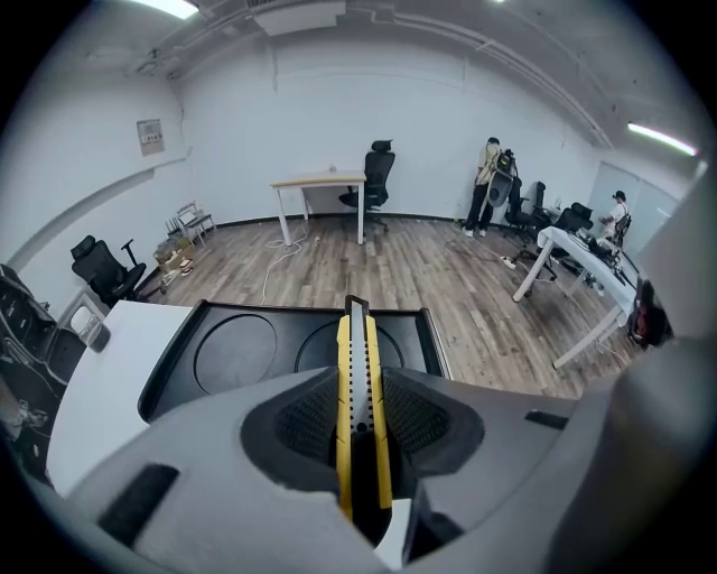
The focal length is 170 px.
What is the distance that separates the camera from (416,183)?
2.34 m

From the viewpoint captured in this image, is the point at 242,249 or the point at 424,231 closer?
the point at 242,249

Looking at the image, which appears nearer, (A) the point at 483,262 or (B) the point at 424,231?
(A) the point at 483,262

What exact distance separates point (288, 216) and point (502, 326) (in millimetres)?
3172

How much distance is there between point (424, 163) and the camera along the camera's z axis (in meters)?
2.12

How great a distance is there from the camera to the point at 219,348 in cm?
12.8

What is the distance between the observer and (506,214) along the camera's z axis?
89.56 inches

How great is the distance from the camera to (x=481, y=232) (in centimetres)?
229.8

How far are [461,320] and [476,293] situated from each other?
42.3 cm

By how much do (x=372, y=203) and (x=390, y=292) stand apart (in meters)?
1.36

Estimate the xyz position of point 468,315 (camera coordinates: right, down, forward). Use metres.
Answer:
(0.891, 0.247, 1.202)

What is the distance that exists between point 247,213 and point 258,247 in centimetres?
116.2

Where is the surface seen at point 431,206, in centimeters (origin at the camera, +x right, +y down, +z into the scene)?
(125.7, -132.0, 258.0)

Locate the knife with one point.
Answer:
(355, 359)

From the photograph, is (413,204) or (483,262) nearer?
(483,262)

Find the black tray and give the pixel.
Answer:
[179,359]

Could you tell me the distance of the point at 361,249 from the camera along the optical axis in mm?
1913

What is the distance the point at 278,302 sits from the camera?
1.30 meters

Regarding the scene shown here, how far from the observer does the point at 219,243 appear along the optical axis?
2123mm
